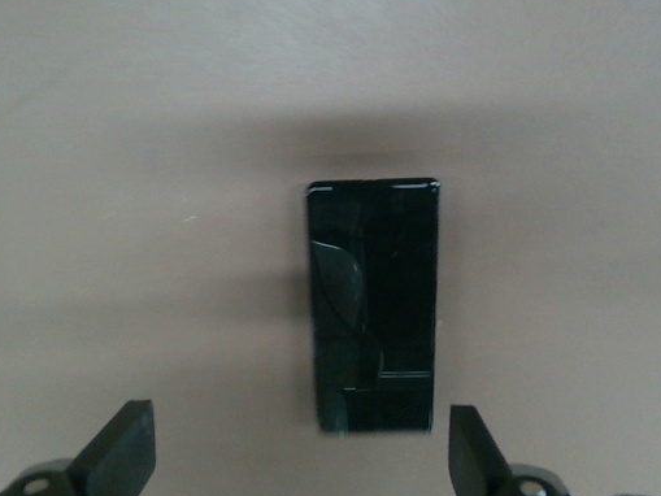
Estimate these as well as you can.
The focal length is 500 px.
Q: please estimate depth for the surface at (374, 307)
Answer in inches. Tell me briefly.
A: In this image, the depth of the surface at (374, 307) is roughly 11.3 inches.
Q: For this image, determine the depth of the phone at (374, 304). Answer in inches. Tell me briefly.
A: The depth of the phone at (374, 304) is 11.3 inches.
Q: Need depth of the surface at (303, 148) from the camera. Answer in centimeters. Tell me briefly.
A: Measured from the camera, the surface at (303, 148) is 26.7 centimeters away.
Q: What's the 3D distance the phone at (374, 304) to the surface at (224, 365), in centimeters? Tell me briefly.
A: Measured in 3D, the distance from the phone at (374, 304) to the surface at (224, 365) is 10.1 centimeters.
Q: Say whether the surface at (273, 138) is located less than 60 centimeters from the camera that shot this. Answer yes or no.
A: yes
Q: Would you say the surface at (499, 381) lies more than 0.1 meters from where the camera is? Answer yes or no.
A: yes
